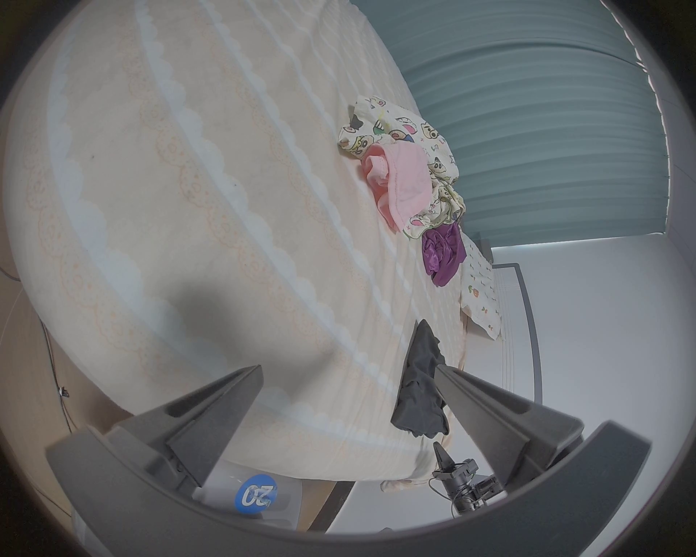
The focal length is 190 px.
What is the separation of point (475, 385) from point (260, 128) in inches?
8.14

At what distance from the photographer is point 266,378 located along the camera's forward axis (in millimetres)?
112

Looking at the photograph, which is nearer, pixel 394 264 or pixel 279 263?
pixel 279 263

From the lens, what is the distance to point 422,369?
296 mm

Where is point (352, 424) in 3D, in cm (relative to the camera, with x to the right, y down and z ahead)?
(0.6, 15.9, 17.4)

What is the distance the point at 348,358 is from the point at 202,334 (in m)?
0.134

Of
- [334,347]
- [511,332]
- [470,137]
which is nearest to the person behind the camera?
[334,347]

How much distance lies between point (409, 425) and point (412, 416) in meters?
0.016

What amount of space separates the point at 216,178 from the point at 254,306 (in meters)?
0.083

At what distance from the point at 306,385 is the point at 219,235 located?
0.405 ft

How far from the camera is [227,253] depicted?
0.097 meters

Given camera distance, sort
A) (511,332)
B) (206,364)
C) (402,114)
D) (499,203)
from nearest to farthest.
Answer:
(206,364) → (402,114) → (511,332) → (499,203)

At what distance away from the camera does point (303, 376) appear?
0.439ft

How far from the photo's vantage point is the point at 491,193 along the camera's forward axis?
120.7 centimetres

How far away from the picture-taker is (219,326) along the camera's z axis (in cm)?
9.1

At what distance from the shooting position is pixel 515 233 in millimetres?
1311

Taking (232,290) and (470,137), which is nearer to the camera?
(232,290)

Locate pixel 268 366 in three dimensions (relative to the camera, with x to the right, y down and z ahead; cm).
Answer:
(-5.2, 5.8, 11.2)

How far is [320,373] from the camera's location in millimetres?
148

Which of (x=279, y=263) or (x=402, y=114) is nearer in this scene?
(x=279, y=263)

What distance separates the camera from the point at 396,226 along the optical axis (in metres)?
0.268

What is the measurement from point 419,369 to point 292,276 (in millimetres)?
274

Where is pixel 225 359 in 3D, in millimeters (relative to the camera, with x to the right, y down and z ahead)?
(-70, 46, 91)
